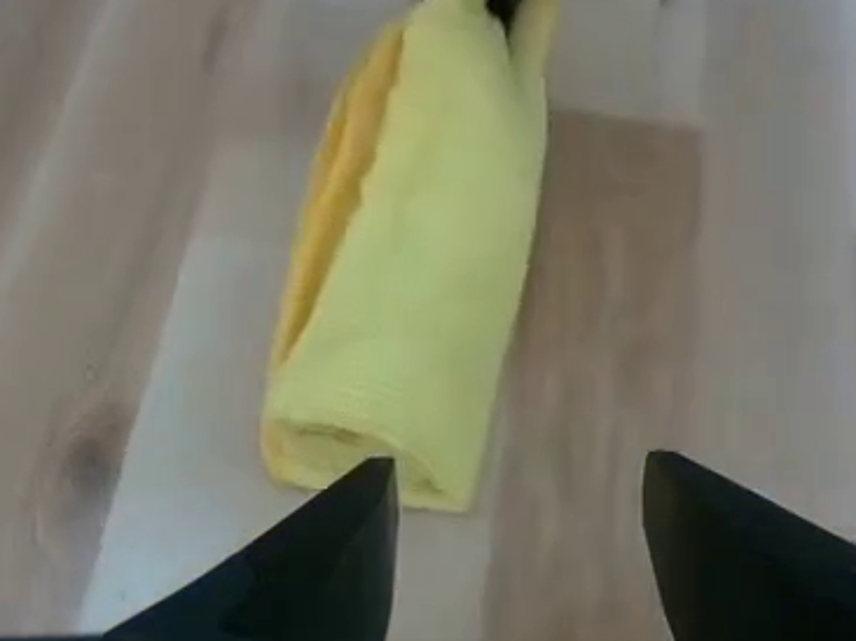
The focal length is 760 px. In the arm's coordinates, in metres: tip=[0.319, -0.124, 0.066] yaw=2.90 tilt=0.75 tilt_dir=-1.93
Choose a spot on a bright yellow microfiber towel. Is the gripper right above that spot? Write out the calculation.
Bright yellow microfiber towel: pixel (422, 200)
Going straight down, the gripper lands at: (457, 559)
Gap right in the picture ≈ -0.012 m
Gap up in the picture ≈ 0.072 m
Picture right, in the arm's axes = (cos(yaw), sin(yaw)) = (cos(2.90), sin(2.90)) = (-0.971, 0.239)
Picture up, in the arm's axes = (-sin(yaw), cos(yaw)) = (-0.239, -0.971)
Move = gap right · picture right + gap up · picture up = -0.012 · (-0.971, 0.239) + 0.072 · (-0.239, -0.971) = (-0.006, -0.073) m
New position = tip + move = (0.319, -0.124) + (-0.006, -0.073) = (0.313, -0.197) m
Length of the move = √((-0.006)² + (-0.073)²) = 0.073 m
Lined up (within 0.02 m)? 0.073 ≥ 0.02, so no
